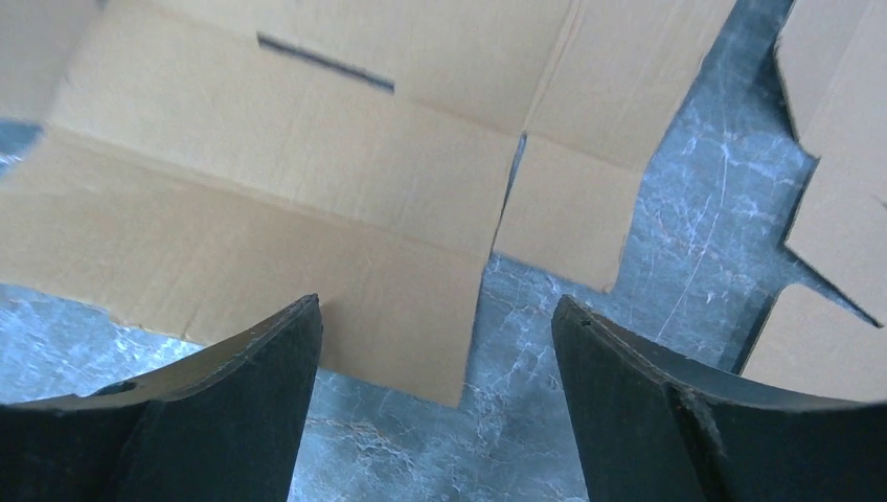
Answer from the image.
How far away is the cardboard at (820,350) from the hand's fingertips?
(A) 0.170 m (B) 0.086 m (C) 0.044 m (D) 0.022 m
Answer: A
